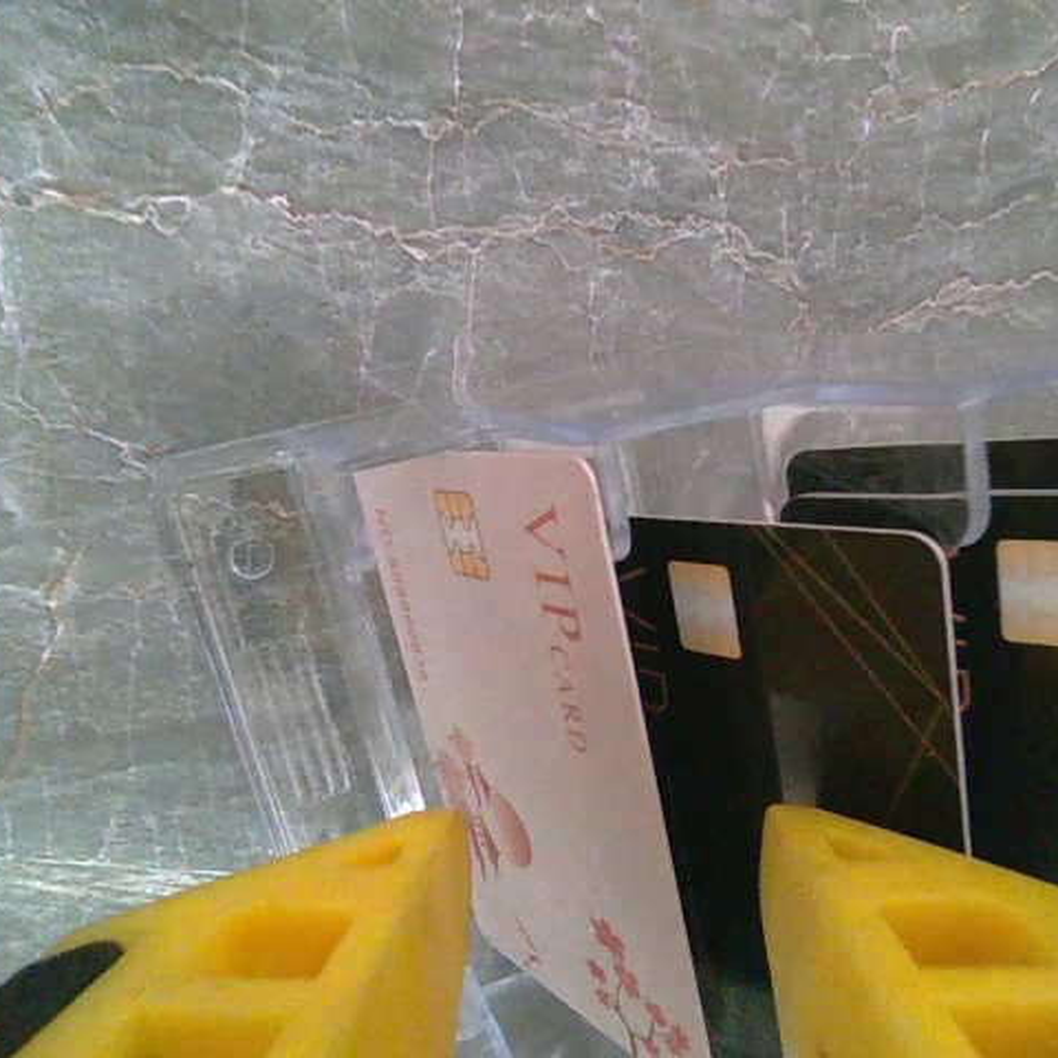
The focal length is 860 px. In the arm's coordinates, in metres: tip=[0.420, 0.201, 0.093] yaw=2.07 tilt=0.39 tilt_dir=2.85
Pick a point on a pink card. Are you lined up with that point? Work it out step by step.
Pink card: at (527, 662)
Where the gripper would land: (596, 808)
Error right in the image ~ -0.006 m
Error up in the image ~ 0.015 m
Image right, in the arm's axes = (cos(yaw), sin(yaw)) = (cos(2.07), sin(2.07)) = (-0.479, 0.878)
Image up, in the arm's axes = (-sin(yaw), cos(yaw)) = (-0.878, -0.479)
Move = error right * image right + error up * image up = -0.006 * (-0.479, 0.878) + 0.015 * (-0.878, -0.479) = (-0.010, -0.012) m
Target = tip + move = (0.420, 0.201) + (-0.010, -0.012) = (0.410, 0.189) m
Length of the move = sqrt((-0.010)**2 + (-0.012)**2) = 0.016 m
Lined up (within 0.02 m)? 0.016 < 0.02, so yes
